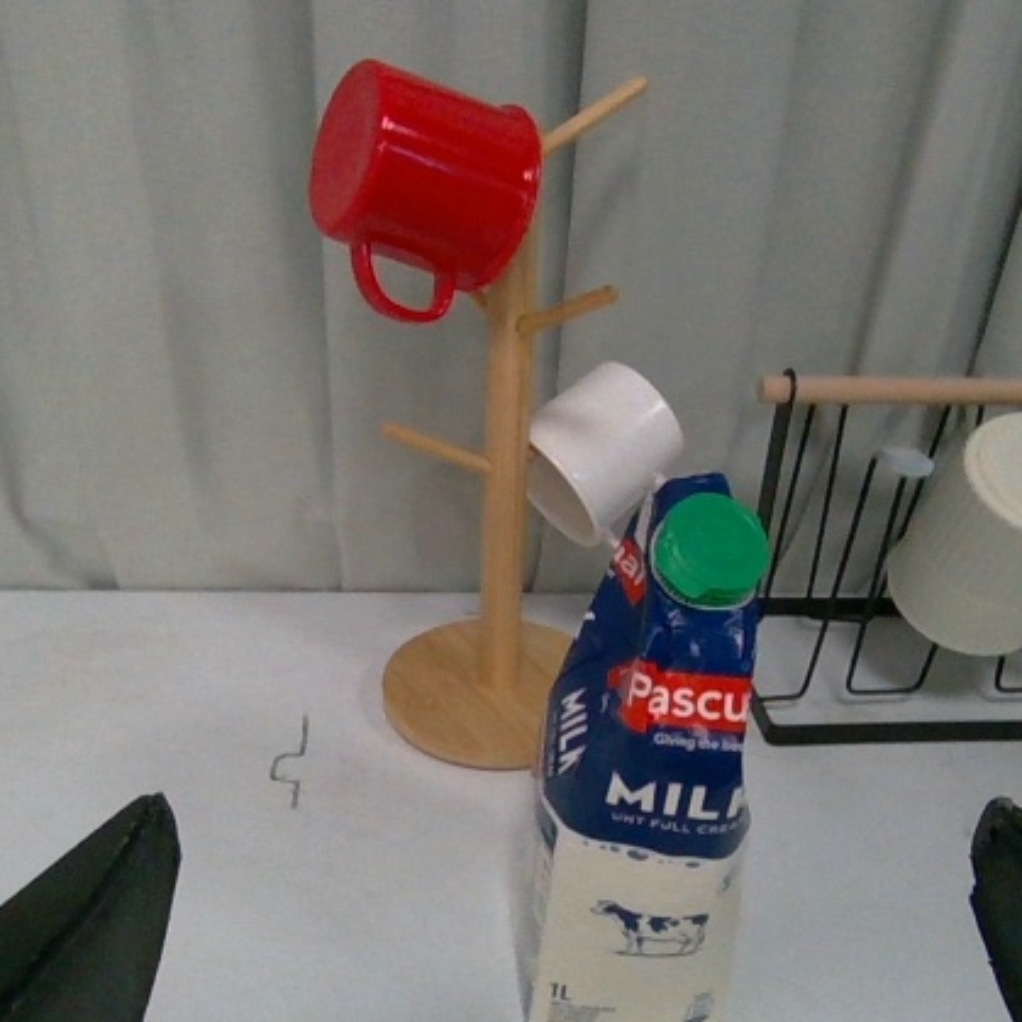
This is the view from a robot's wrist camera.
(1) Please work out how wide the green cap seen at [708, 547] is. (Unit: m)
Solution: 0.029 m
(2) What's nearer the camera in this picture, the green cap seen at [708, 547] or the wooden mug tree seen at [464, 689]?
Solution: the green cap
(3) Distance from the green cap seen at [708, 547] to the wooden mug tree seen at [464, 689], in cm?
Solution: 27.4 cm
